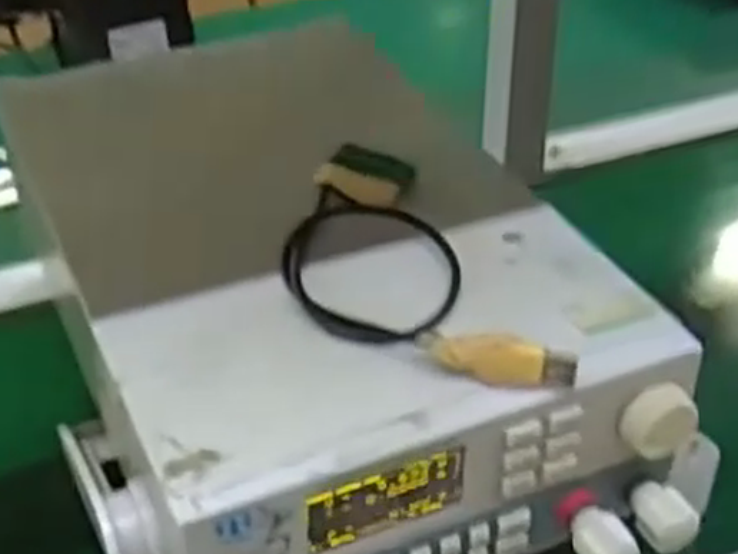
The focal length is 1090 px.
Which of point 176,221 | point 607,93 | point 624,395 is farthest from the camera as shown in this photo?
point 607,93

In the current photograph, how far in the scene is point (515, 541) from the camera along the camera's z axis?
0.437 m

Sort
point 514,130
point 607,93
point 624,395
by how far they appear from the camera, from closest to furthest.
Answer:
point 624,395 → point 514,130 → point 607,93

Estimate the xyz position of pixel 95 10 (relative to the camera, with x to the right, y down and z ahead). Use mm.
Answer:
(-229, -221, 932)

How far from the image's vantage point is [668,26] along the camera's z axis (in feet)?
4.280

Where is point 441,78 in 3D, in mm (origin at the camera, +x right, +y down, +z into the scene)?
(98, -269, 1505)

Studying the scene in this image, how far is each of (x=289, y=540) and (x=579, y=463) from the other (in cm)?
12.3

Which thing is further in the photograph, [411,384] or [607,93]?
[607,93]

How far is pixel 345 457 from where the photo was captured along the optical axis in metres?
0.379

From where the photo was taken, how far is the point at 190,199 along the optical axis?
0.537 m

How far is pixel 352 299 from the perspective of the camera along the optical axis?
0.443 m

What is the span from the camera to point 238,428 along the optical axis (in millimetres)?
389

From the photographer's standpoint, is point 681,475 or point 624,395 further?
point 681,475

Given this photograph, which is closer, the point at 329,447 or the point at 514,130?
the point at 329,447

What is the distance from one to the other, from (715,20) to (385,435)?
105.7 centimetres

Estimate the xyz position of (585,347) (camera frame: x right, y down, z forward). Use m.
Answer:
(0.084, 0.027, 0.420)

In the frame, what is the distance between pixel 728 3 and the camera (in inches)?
51.01

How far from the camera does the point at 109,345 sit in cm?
42.7

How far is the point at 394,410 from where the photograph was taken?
0.394m

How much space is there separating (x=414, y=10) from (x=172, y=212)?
1.018 m

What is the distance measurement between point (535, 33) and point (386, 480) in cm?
53.1

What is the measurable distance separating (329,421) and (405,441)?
29 mm

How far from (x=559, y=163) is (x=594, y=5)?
486 mm
